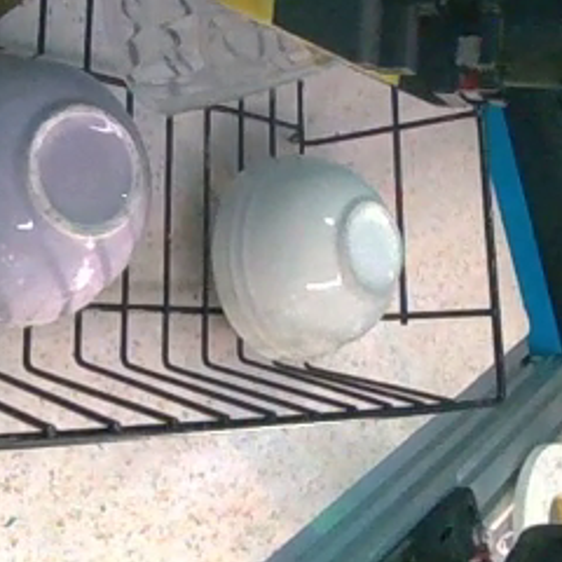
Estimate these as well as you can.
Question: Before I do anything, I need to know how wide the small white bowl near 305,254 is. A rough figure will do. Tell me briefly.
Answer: Width-wise, the small white bowl near 305,254 comes in at 0.10 meters.

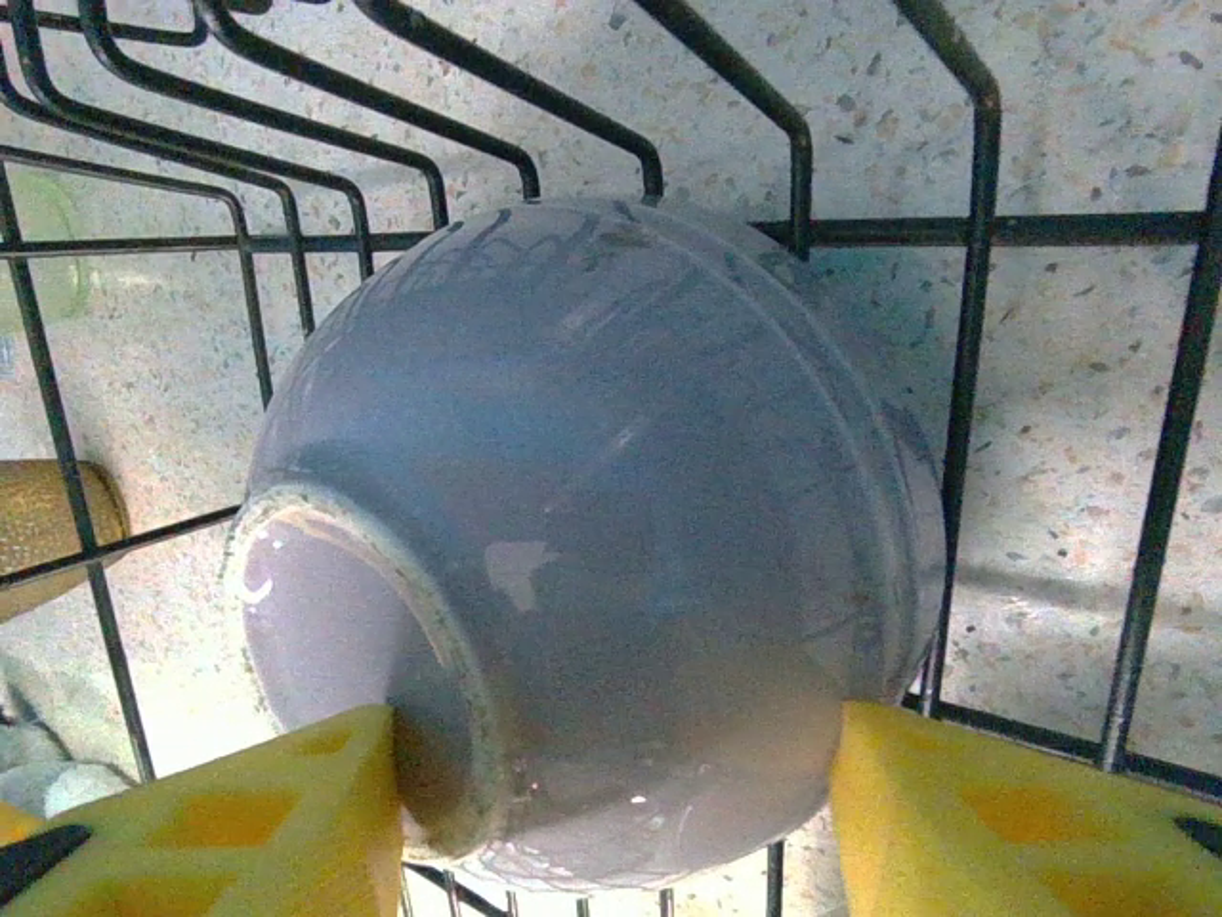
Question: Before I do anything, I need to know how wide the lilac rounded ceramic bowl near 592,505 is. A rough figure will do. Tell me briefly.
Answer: Width-wise, the lilac rounded ceramic bowl near 592,505 comes in at 0.09 meters.

